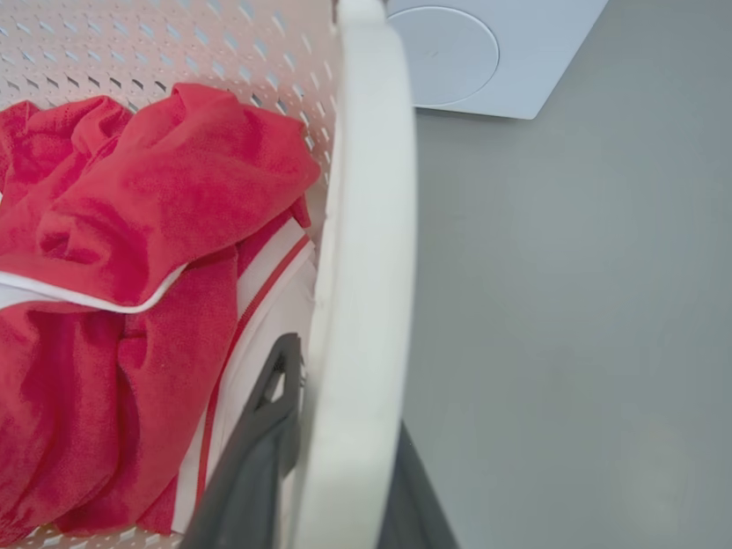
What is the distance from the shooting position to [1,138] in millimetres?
217

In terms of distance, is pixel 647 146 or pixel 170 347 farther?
pixel 647 146

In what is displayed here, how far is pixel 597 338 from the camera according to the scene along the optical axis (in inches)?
8.48

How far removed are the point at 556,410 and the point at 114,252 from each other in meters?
0.202

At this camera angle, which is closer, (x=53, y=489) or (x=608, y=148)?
(x=53, y=489)

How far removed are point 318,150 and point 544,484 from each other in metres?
0.186

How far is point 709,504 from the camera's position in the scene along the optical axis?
19.3 centimetres

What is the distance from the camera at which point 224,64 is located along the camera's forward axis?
0.181m

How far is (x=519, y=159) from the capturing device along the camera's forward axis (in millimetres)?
242

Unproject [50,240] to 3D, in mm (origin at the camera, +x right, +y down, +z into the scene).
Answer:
(-117, -13, 148)

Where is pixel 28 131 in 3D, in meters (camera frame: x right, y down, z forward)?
(-0.181, -0.078, 0.215)

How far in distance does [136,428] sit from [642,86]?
294 millimetres

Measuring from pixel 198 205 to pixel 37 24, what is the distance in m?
0.127

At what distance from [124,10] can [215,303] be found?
12.4cm

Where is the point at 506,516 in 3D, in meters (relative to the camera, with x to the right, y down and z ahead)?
(0.067, 0.114, 0.204)

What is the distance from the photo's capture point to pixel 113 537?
0.164m

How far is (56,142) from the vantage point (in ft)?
0.711

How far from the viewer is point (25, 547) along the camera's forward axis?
0.463 feet

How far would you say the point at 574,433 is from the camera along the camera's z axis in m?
0.207

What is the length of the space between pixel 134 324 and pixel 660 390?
0.231 metres

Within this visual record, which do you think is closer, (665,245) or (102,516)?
(102,516)
